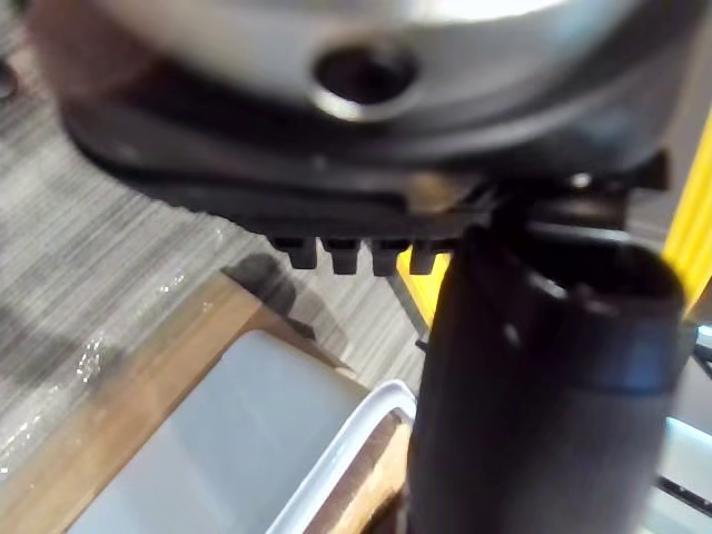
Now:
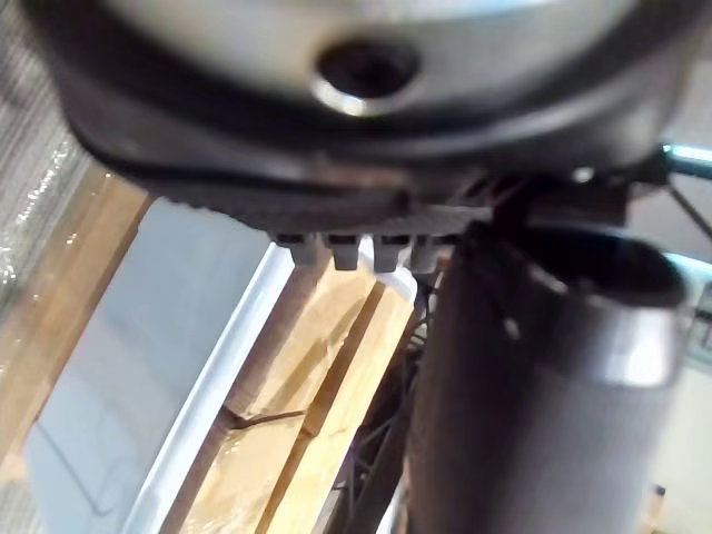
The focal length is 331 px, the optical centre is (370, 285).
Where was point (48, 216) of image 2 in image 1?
[149, 323]
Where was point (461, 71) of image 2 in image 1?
moved
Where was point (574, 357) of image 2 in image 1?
moved
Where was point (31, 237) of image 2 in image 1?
[128, 338]
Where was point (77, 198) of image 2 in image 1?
[180, 315]
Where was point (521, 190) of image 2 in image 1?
on the gripper
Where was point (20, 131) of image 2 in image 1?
[154, 257]
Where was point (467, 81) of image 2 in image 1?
moved
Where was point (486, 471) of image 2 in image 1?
on the gripper
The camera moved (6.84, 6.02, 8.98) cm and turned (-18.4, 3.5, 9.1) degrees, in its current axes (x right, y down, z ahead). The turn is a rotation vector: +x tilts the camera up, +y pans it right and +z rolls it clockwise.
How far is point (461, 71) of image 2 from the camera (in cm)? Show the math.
Match in image 1: it moved, so can't triangulate
Depth ≈ 3.9 cm
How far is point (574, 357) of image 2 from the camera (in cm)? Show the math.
Match in image 1: it moved, so can't triangulate
Depth ≈ 4.3 cm
